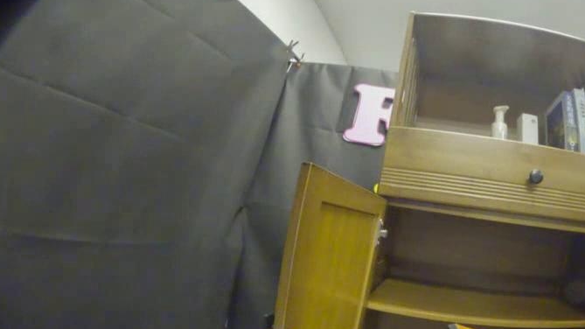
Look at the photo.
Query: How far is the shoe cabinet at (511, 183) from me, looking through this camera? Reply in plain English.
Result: The depth is 383 mm.
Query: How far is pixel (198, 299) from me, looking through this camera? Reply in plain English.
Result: The depth is 846 mm.
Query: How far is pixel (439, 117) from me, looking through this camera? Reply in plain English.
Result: The depth is 821 mm.
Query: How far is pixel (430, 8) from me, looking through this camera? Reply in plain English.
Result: The depth is 1697 mm.
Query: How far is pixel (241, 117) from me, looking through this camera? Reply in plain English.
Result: The depth is 1121 mm.
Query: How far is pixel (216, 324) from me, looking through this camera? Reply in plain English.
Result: The depth is 879 mm.
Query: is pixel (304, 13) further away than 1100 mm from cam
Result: Yes.
